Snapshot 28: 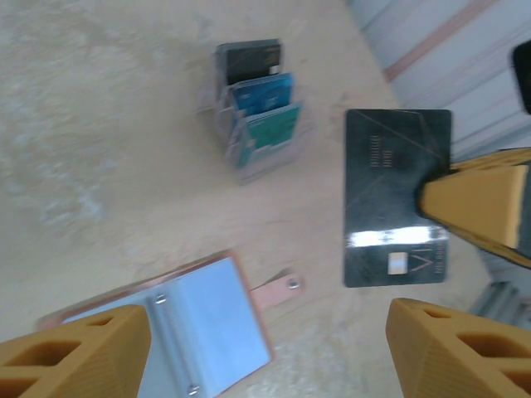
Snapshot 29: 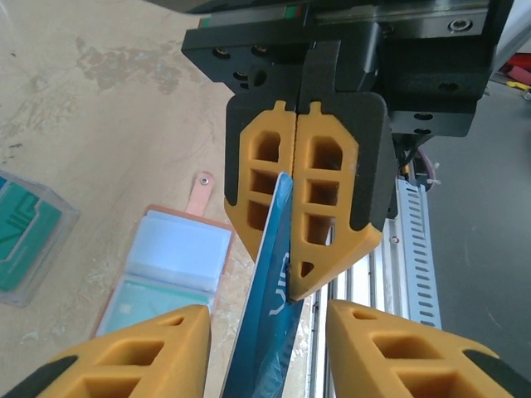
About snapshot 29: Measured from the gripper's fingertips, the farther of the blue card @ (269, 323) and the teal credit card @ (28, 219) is the teal credit card.
